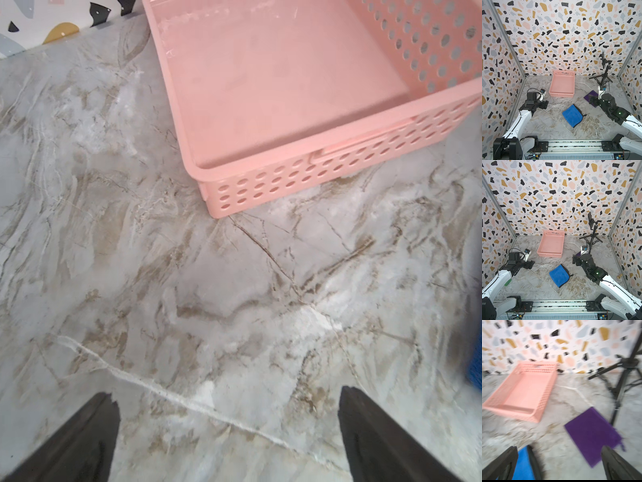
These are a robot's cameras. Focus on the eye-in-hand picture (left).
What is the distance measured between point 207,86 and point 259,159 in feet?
0.563

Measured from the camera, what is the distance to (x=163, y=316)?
222 mm

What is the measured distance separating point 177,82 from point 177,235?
17.1 centimetres

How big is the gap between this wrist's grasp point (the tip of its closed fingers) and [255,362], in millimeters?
123

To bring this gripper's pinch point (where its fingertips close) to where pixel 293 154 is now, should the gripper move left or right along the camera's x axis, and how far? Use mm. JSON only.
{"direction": "right", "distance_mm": 39}

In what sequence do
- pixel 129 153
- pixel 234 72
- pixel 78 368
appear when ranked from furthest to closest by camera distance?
pixel 234 72 > pixel 129 153 > pixel 78 368

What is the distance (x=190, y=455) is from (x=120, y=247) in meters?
0.167

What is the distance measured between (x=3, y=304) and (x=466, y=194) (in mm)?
427

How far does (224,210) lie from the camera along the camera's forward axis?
0.779ft

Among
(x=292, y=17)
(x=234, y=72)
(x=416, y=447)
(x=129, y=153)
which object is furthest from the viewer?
(x=292, y=17)

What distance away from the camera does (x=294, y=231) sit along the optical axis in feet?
0.810

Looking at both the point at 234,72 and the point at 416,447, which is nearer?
the point at 416,447

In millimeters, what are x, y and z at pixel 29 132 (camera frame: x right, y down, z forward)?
(-233, -112, 289)

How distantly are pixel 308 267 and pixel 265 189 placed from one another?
7.3 cm

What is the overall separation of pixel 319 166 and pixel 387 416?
0.594 feet

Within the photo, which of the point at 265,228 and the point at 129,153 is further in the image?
the point at 129,153

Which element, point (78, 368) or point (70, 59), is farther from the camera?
point (70, 59)

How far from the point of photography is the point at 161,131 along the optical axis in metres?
0.286

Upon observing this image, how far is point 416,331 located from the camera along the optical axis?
0.219 meters

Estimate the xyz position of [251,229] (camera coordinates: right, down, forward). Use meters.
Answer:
(0.009, -0.009, 0.248)

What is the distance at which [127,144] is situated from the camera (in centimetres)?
28.2

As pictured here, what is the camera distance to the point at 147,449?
0.190m

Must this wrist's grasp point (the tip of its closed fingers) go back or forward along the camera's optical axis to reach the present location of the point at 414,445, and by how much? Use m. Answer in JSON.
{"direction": "back", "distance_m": 0.026}

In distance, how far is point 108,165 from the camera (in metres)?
0.273

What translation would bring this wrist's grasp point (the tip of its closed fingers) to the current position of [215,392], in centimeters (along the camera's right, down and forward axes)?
(-1.6, 5.6, 11.0)

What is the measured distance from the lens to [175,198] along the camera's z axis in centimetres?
26.0

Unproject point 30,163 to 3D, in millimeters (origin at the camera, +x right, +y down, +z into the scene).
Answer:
(-221, -76, 275)
